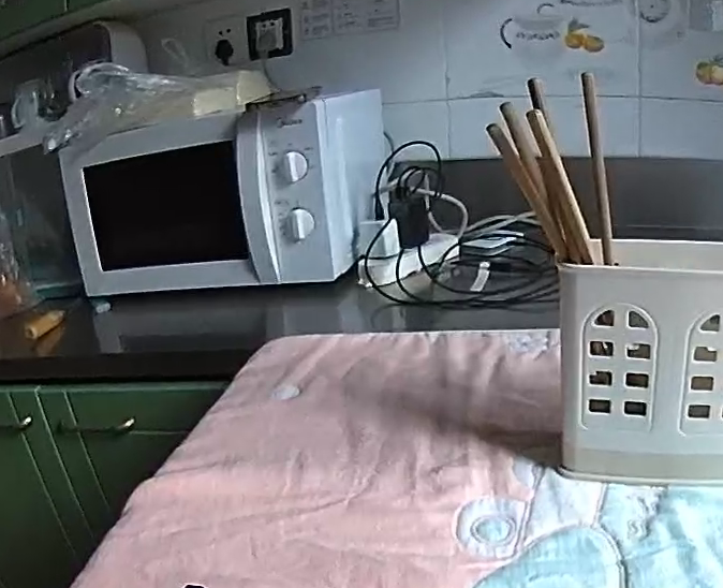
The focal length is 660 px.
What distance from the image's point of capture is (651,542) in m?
0.325

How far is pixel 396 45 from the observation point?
111.3 cm

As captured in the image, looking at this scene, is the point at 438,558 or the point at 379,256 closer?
the point at 438,558

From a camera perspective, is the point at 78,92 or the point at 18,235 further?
the point at 18,235

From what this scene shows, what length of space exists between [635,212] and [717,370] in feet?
2.624

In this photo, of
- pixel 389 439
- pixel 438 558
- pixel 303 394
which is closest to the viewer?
pixel 438 558

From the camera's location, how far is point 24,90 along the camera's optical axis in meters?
1.102

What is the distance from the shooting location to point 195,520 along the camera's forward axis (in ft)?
1.346

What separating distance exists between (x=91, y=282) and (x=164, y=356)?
0.307 m

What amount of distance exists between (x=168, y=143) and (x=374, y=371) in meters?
0.496

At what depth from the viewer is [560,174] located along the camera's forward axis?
330 millimetres

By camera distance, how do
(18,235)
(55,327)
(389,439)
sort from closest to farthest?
1. (389,439)
2. (55,327)
3. (18,235)

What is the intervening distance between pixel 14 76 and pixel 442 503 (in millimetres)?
1185

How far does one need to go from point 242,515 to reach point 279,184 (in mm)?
525

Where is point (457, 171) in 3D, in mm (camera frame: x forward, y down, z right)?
(1146, -218, 162)

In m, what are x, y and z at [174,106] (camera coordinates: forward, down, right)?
(0.908, -0.273, -0.276)

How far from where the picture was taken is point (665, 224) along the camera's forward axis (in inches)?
41.92

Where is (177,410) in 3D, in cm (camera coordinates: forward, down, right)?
(79.0, 13.5, -23.1)

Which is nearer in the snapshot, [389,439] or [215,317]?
[389,439]

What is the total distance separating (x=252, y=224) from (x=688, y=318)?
627 mm

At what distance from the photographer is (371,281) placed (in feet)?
2.905

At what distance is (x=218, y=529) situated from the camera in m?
0.398

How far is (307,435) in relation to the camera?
50.0cm
